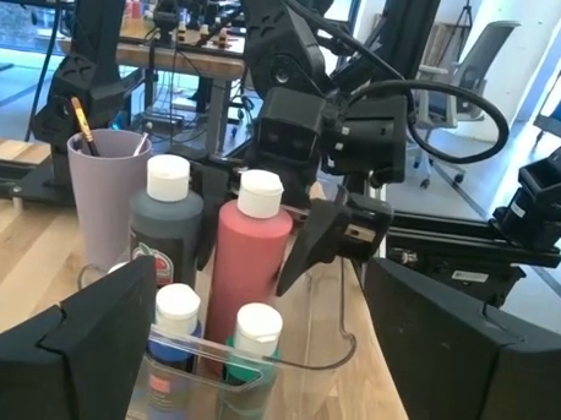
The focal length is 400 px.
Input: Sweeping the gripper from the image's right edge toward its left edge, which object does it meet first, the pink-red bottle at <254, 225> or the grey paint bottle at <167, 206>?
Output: the pink-red bottle
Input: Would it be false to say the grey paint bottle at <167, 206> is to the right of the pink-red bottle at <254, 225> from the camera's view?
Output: yes
